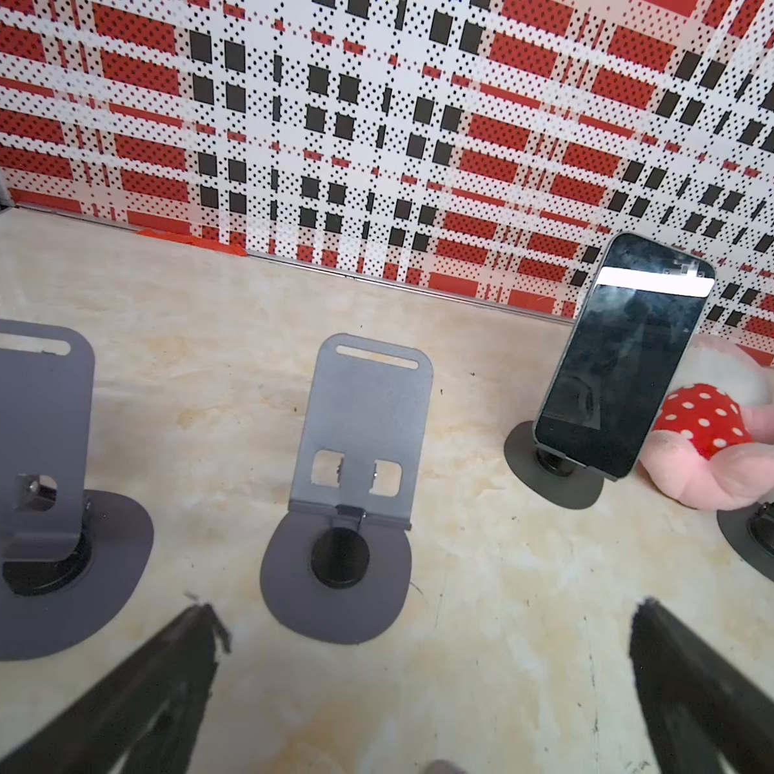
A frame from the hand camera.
Q: Along the approach direction, how far is the phone at (644, 302) past the fingertips?
(1) 0.216 m (2) 0.427 m
A: (1)
Q: From the wrist camera, does the phone at (644, 302) show up left or right of the gripper?
(1) left (2) right
A: (2)
Q: For alignment with the plush toy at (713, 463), would you move the gripper left or right?
(1) right (2) left
A: (1)
Q: I want to know the distance between the gripper fingertips and the grey stand at (334, 571).
(1) 0.163 m (2) 0.242 m (3) 0.531 m (4) 0.358 m
A: (1)
Q: Would the hand remain short of the plush toy following a 0.1 m forward move along its axis?
(1) No (2) Yes
A: (2)
